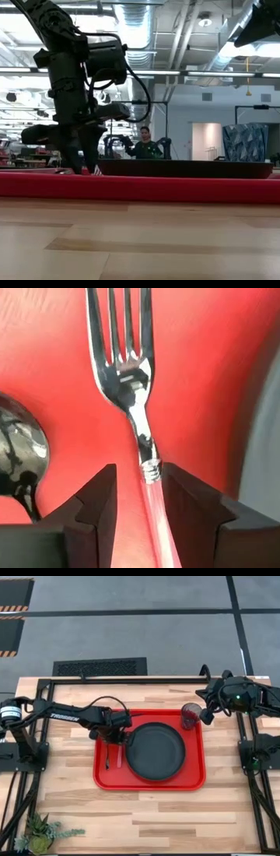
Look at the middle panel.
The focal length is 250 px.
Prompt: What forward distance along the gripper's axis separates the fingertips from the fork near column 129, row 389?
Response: 1 centimetre ahead.

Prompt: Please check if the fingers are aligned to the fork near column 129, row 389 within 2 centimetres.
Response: No.

